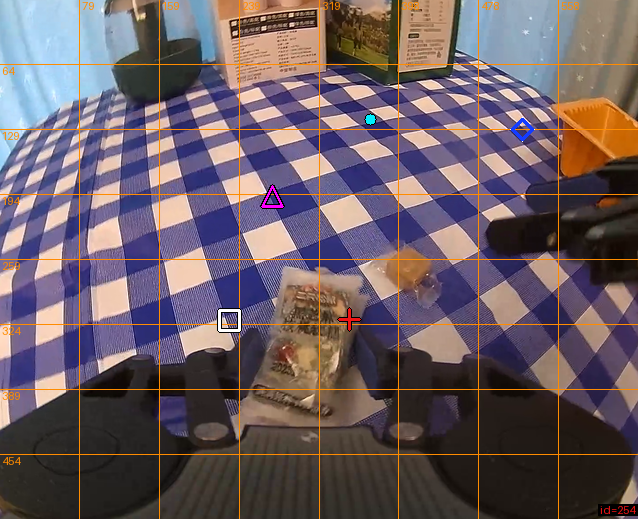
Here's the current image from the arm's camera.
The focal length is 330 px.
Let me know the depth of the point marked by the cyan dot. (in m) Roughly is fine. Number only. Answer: 0.30
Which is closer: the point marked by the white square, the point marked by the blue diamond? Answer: point marked by the white square
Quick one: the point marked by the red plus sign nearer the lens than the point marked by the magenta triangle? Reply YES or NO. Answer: YES
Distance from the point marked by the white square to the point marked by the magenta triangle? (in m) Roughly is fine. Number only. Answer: 0.10
